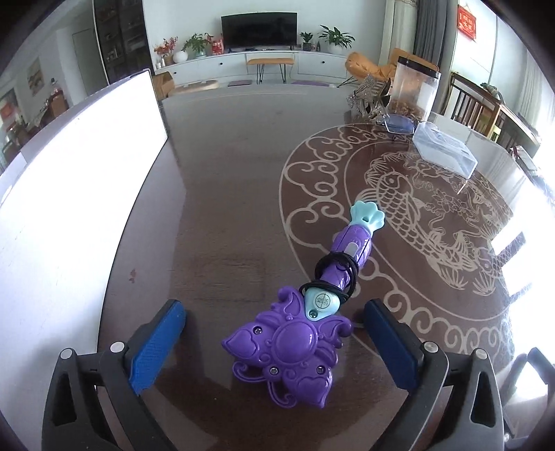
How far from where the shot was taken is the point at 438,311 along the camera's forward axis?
10.7 cm

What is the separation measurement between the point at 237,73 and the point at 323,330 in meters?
2.793

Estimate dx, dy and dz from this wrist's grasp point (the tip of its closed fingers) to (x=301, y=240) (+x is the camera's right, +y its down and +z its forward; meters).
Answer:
(0.020, -0.035, 0.011)

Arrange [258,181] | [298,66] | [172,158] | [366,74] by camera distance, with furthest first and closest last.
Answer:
1. [298,66]
2. [366,74]
3. [172,158]
4. [258,181]

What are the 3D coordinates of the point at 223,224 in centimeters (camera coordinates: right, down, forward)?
(-3.4, -1.2, 15.1)

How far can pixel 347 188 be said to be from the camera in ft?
0.559

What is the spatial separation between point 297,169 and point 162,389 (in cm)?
19.6

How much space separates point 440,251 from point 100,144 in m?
0.276

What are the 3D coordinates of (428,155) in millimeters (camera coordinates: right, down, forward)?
(195, -107, 199)

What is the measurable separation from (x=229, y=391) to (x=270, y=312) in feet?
0.164

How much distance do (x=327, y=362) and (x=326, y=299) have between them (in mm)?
30

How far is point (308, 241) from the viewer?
141 millimetres

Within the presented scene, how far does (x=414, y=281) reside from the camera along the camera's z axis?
4.78 inches

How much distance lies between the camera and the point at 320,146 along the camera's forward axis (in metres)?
0.209

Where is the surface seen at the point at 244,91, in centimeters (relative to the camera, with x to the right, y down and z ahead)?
(-5.2, -28.7, 33.6)

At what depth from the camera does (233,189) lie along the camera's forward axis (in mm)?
171

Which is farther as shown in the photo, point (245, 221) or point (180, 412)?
point (245, 221)

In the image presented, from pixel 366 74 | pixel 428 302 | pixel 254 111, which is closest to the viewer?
pixel 428 302

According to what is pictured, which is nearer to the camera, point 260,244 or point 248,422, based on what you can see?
point 248,422

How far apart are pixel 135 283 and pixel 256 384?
10.2 centimetres

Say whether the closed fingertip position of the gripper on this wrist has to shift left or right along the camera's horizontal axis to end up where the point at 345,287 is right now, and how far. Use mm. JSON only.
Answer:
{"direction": "right", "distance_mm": 39}

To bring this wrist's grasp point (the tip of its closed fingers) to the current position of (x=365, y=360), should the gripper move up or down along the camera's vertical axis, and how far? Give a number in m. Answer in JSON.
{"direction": "down", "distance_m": 0.031}

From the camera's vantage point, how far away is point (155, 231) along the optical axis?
0.488ft

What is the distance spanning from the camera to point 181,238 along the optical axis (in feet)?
0.475

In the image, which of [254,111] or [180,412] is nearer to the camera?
[180,412]

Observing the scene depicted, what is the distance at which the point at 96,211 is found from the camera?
0.370ft

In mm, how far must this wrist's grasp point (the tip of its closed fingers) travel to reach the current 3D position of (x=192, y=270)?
53
